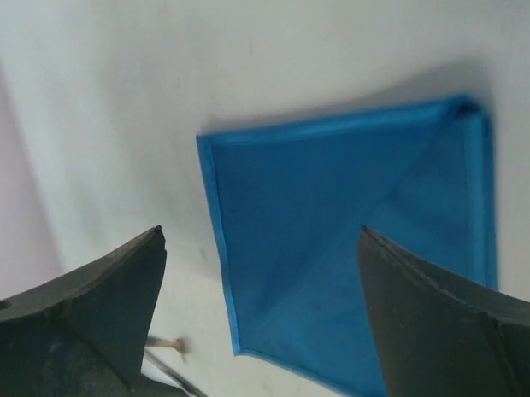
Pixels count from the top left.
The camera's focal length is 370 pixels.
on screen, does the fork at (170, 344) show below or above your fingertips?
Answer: below
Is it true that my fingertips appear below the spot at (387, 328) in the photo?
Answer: no
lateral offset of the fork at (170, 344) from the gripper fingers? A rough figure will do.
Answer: left 0.13 m
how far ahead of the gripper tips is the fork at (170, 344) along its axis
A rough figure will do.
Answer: around 0.08 m
